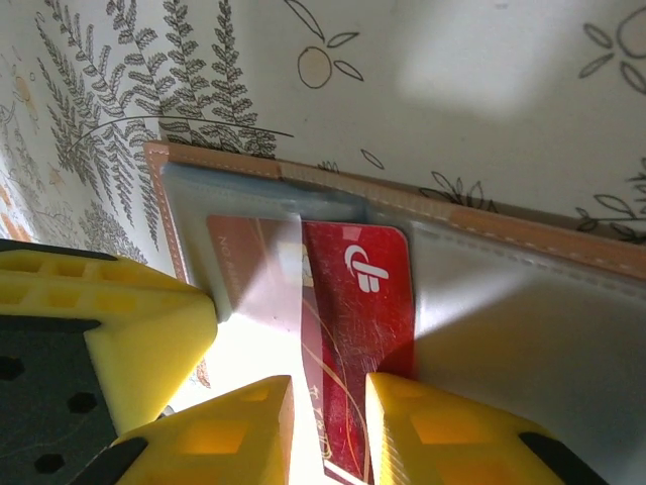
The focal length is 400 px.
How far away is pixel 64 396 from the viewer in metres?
0.089

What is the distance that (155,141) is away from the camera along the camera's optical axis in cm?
12.8

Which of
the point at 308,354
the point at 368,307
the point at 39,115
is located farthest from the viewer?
the point at 39,115

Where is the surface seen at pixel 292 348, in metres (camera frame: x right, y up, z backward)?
(-0.010, -0.030, -0.112)

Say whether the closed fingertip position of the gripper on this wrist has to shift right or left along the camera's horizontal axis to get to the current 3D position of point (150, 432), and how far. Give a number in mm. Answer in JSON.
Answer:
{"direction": "left", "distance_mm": 30}

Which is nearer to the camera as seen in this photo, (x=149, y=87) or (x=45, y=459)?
(x=45, y=459)

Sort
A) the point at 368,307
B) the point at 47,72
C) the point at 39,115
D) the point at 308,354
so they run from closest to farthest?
1. the point at 368,307
2. the point at 308,354
3. the point at 47,72
4. the point at 39,115

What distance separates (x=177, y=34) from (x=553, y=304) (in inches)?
4.11

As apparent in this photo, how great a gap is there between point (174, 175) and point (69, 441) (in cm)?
7.3

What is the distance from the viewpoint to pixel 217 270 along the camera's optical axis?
0.118 m

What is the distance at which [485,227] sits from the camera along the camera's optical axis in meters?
0.067

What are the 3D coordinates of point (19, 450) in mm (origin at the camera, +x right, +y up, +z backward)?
(-69, -47, -88)

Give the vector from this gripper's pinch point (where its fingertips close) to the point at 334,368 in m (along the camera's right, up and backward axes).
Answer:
(0.001, 0.002, -0.011)

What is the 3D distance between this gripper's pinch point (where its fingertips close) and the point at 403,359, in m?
0.019

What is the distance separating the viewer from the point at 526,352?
0.071 m

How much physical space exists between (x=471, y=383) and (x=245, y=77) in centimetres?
8.4

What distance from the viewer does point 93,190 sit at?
0.595 feet

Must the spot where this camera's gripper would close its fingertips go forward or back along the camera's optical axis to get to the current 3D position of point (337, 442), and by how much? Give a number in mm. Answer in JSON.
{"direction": "forward", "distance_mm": 25}

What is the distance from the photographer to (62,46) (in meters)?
0.142

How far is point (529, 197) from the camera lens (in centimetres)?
6.2

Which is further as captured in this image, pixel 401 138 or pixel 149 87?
pixel 149 87

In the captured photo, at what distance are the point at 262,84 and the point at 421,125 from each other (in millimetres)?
39

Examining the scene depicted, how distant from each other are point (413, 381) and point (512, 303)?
2.8 cm

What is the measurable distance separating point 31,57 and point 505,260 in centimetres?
19.8

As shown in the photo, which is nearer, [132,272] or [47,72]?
[132,272]

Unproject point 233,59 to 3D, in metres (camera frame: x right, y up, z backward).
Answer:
(-0.021, 0.042, -0.090)

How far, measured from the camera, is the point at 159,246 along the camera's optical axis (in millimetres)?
160
